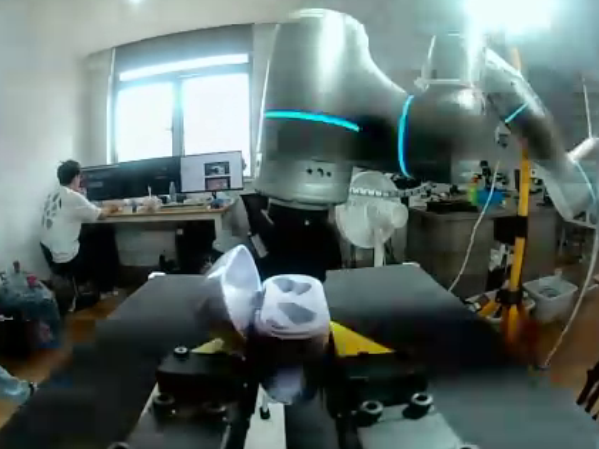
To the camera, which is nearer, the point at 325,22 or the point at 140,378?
the point at 325,22

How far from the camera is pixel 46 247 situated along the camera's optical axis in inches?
66.88

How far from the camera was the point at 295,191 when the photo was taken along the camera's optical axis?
257 millimetres

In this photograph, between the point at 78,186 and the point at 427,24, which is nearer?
the point at 78,186

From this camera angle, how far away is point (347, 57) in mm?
234

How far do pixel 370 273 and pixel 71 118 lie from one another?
3.167m

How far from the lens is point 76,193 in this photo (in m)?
1.809

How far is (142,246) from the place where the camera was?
107.41 inches

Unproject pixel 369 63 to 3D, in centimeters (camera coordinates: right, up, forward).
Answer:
(6.6, 14.9, 24.4)

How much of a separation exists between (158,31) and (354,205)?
8.932 ft

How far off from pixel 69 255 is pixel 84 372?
2045 millimetres

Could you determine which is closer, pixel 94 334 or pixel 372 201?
pixel 94 334

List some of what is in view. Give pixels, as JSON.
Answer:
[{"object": "case", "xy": [281, 304]}]

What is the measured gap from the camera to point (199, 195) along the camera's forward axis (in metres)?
2.497

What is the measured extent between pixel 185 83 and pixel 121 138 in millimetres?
911

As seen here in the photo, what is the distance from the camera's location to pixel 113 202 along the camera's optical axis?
227.2 cm

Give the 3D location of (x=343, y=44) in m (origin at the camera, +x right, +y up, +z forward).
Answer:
(0.040, 0.159, 0.230)

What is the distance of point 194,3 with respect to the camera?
79.28 inches
